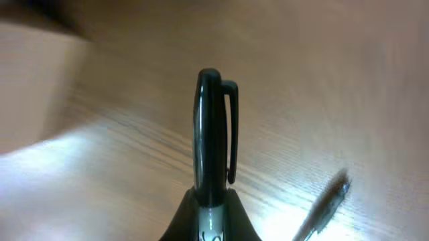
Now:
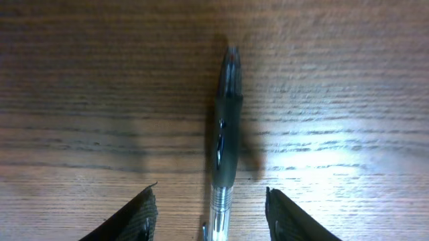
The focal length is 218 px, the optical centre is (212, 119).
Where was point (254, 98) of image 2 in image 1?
[346, 198]
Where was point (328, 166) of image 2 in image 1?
out of view
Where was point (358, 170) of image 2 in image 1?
out of view
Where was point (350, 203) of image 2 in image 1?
out of view
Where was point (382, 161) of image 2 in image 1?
out of view
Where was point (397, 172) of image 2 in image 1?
out of view
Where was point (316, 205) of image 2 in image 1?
out of view
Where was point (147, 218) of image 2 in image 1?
on the gripper
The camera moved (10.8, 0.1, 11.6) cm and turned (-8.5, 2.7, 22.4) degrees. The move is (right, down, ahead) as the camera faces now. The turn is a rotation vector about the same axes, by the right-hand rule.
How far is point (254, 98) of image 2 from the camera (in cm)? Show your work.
Match in image 1: (346, 198)
Lens distortion: small
Corrected for the turn = (346, 198) rotated by (8.5, -2.7, -22.4) degrees = (342, 111)
Disparity in x = 342 - 254 = 88 px
Pixels from centre = 342 - 212 = 130 px
Depth = (focal length · move right - pixels from centre · move ahead) / disparity = (218 · 10.8 - 130 · 11.6) / 88 = (2354.4 - 1508) / 88 = 846.4 / 88 = 9.6 cm
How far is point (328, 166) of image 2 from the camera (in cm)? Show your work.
Match in image 1: out of view, so can't triangulate
Depth ≈ 10.3 cm
